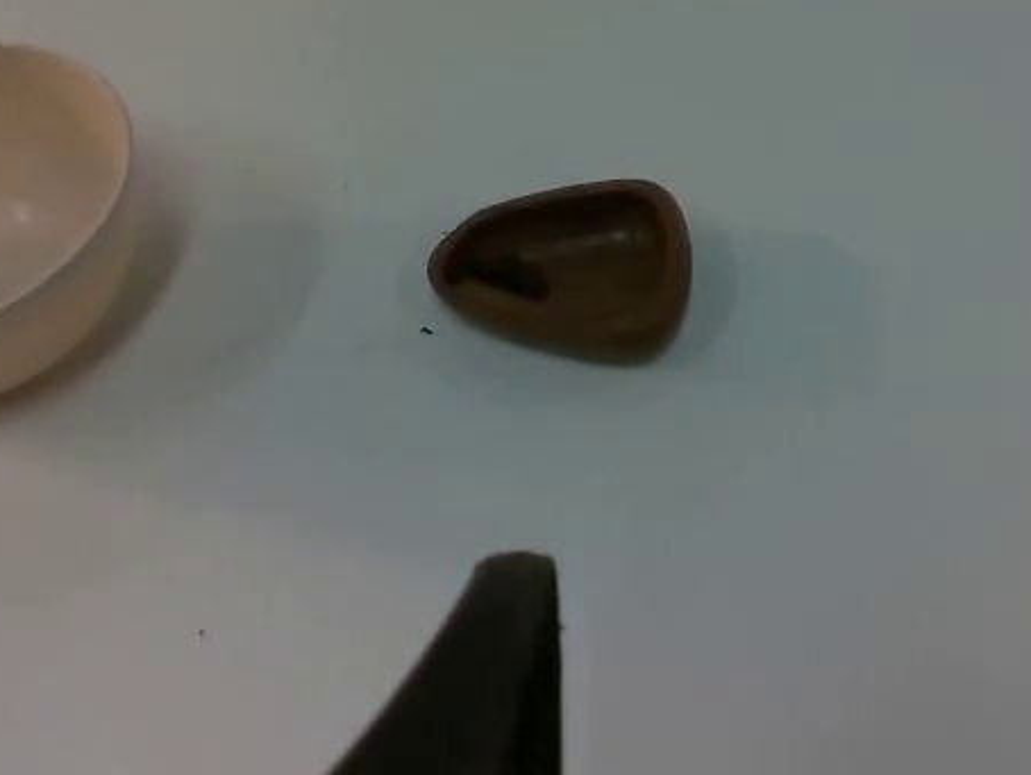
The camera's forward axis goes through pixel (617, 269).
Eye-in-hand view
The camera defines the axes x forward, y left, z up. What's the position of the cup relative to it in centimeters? (50.1, 1.8, -0.1)
